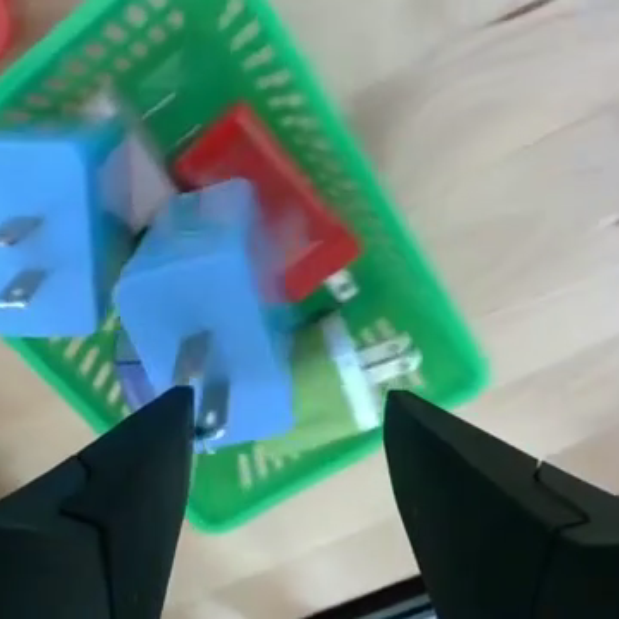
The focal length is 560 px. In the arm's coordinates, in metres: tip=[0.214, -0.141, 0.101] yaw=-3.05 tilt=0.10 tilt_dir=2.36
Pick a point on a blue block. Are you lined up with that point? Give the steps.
Blue block: pixel (203, 310)
Spot straight below the gripper: (272, 357)
Offset right in the picture ≈ -0.016 m
Offset up in the picture ≈ 0.012 m
Picture right, in the arm's axes = (cos(yaw), sin(yaw)) = (cos(-3.05), sin(-3.05)) = (-0.996, -0.091)
Picture up, in the arm's axes = (-sin(yaw), cos(yaw)) = (0.091, -0.996)
Move = offset right · picture right + offset up · picture up = -0.016 · (-0.996, -0.091) + 0.012 · (0.091, -0.996) = (0.017, -0.010) m
New position = tip + move = (0.214, -0.141) + (0.017, -0.010) = (0.231, -0.151) m
Distance to move = √(0.017² + (-0.010)²) = 0.01972 m
Lined up (within 0.02 m)? 0.01972 < 0.02, so yes
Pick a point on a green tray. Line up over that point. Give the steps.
Green tray: pixel (420, 294)
Spot straight below the gripper: (272, 357)
Offset right in the picture ≈ 0.049 m
Offset up in the picture ≈ -0.001 m
Picture right, in the arm's axes = (cos(yaw), sin(yaw)) = (cos(-3.05), sin(-3.05)) = (-0.996, -0.091)
Picture up, in the arm's axes = (-sin(yaw), cos(yaw)) = (0.091, -0.996)
Move = offset right · picture right + offset up · picture up = 0.049 · (-0.996, -0.091) + (-0.001) · (0.091, -0.996) = (-0.049, -0.003) m
New position = tip + move = (0.214, -0.141) + (-0.049, -0.003) = (0.165, -0.144) m
Distance to move = √((-0.049)² + (-0.003)²) = 0.049 m
Lined up already (within 0.02 m)? 0.049 ≥ 0.02, so no
